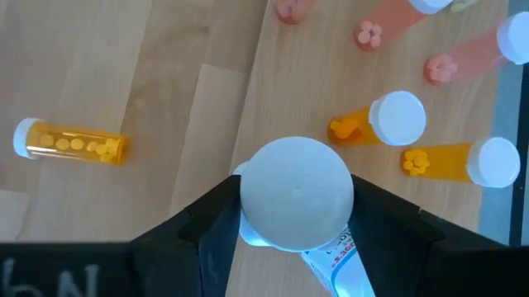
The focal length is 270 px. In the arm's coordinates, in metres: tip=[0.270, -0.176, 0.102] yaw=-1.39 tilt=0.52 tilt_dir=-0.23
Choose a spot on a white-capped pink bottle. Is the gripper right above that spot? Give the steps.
White-capped pink bottle: at (397, 13)
Spot straight below the gripper: (288, 193)
Offset right in the image ≈ 0.074 m
Offset up in the image ≈ 0.102 m
Image right, in the arm's axes = (cos(yaw), sin(yaw)) = (cos(-1.39), sin(-1.39)) = (0.180, -0.984)
Image up, in the arm's axes = (-sin(yaw), cos(yaw)) = (0.984, 0.180)
Move = offset right × image right + offset up × image up = 0.074 × (0.180, -0.984) + 0.102 × (0.984, 0.180) = (0.114, -0.054) m
Target = tip + move = (0.270, -0.176) + (0.114, -0.054) = (0.384, -0.230) m
Distance to move = √(0.114² + (-0.054)²) = 0.126 m
Lined up (within 0.02 m)? 0.126 ≥ 0.02, so no
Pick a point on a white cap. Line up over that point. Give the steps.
White cap: at (397, 114)
Spot straight below the gripper: (288, 193)
Offset right in the image ≈ 0.054 m
Offset up in the image ≈ 0.036 m
Image right, in the arm's axes = (cos(yaw), sin(yaw)) = (cos(-1.39), sin(-1.39)) = (0.180, -0.984)
Image up, in the arm's axes = (-sin(yaw), cos(yaw)) = (0.984, 0.180)
Move = offset right × image right + offset up × image up = 0.054 × (0.180, -0.984) + 0.036 × (0.984, 0.180) = (0.045, -0.047) m
Target = tip + move = (0.270, -0.176) + (0.045, -0.047) = (0.315, -0.223) m
Distance to move = √(0.045² + (-0.047)²) = 0.065 m
Lined up before moving (within 0.02 m)? 0.065 ≥ 0.02, so no
